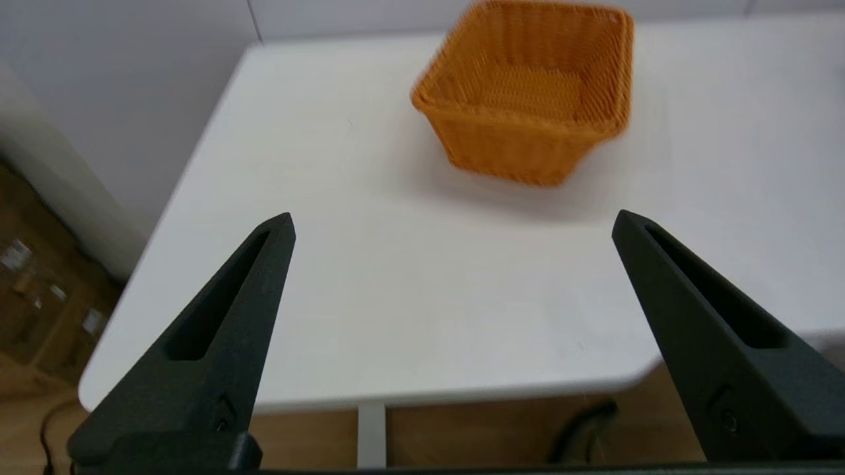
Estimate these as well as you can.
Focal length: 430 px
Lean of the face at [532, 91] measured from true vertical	87°
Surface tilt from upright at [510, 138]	21°
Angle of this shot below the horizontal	48°
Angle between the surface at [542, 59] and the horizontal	89°
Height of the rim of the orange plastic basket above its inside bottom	9 cm
